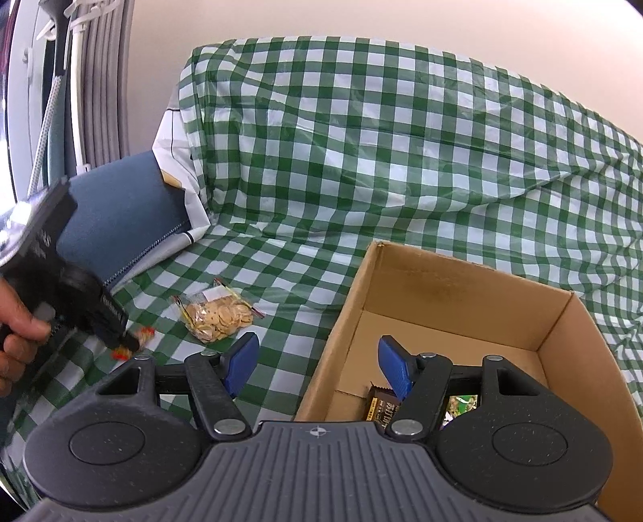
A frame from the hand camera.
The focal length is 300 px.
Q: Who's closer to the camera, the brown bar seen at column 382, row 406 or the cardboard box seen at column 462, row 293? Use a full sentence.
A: In this photo, of the brown bar seen at column 382, row 406 and the cardboard box seen at column 462, row 293, the one closer to the camera is the brown bar.
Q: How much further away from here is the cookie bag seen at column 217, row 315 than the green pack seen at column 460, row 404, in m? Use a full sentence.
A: The distance from the camera to the cookie bag seen at column 217, row 315 minus the distance to the green pack seen at column 460, row 404 comes out to 0.122 metres.
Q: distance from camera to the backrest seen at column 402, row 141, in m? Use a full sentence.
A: The depth of the backrest seen at column 402, row 141 is 0.517 metres.
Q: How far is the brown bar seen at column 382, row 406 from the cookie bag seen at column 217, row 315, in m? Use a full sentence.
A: The distance of the brown bar seen at column 382, row 406 from the cookie bag seen at column 217, row 315 is about 0.218 metres.
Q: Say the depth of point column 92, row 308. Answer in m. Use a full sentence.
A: Point column 92, row 308 has a depth from the camera of 0.185 metres.
